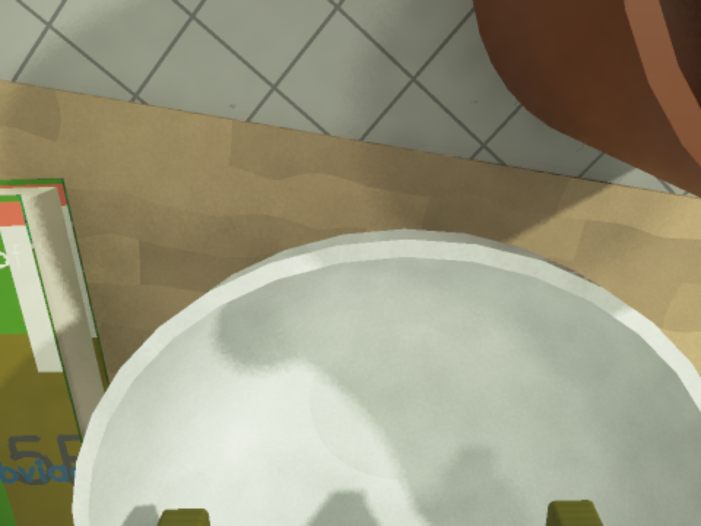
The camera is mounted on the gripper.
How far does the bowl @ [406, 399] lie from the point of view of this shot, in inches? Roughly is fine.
~6 inches
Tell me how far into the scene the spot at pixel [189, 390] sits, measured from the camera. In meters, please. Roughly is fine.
~0.14 meters
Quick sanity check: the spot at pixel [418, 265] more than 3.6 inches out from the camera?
yes
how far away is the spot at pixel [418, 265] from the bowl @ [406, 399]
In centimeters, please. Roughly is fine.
~5 centimeters
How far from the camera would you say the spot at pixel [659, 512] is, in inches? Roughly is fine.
~5 inches
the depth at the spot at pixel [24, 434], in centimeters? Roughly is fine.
~15 centimeters
